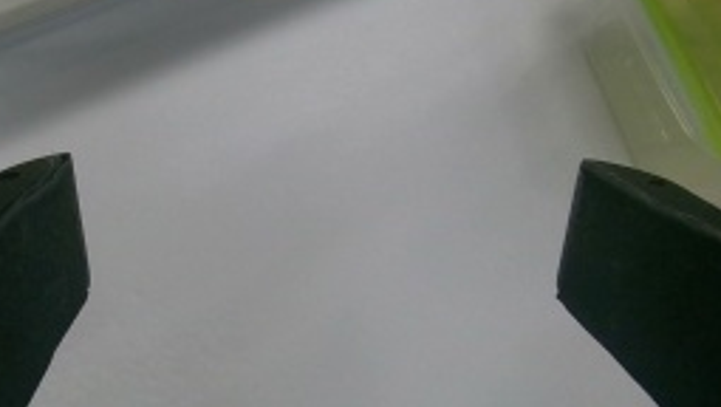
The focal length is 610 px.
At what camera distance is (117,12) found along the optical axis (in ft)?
0.79

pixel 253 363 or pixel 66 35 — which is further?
pixel 66 35

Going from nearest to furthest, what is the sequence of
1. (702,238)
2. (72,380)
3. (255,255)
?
(702,238), (72,380), (255,255)

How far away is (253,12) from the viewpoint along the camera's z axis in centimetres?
25.7

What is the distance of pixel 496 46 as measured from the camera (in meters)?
0.28

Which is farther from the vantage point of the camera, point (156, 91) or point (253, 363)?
point (156, 91)

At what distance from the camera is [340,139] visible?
0.24m

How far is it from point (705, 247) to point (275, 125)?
0.576 ft

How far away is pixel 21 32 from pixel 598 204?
221mm

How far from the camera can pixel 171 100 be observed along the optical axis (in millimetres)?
230

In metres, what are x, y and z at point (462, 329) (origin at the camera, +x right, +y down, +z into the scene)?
(0.035, 0.044, 0.221)

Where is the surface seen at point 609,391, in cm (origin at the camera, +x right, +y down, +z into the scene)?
(8.6, 6.6, 22.5)

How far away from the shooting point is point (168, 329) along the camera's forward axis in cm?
19.4

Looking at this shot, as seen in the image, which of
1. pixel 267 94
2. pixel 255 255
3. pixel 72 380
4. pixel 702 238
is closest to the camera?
pixel 702 238

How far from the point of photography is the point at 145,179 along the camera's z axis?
0.21 meters

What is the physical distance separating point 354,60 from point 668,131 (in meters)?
0.14

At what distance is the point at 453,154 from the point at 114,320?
14.4 centimetres

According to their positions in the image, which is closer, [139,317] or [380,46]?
[139,317]

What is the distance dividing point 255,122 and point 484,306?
0.11 m

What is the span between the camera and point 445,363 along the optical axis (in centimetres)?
21.4

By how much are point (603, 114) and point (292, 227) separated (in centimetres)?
14.9

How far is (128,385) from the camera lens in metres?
0.18

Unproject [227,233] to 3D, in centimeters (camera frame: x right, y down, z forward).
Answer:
(-4.7, 1.1, 21.3)
